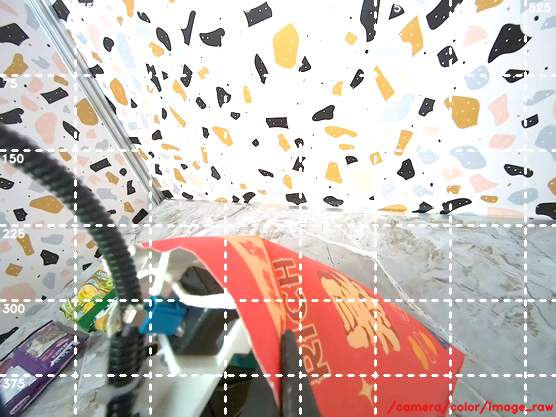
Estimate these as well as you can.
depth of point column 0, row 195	54.3 cm.
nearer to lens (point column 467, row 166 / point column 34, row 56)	Point column 467, row 166.
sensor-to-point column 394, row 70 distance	39.7 cm.
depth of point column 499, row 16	31.7 cm.
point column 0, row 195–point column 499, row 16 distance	97.8 cm.
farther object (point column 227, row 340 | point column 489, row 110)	Point column 489, row 110.
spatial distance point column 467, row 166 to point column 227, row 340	50.9 cm.
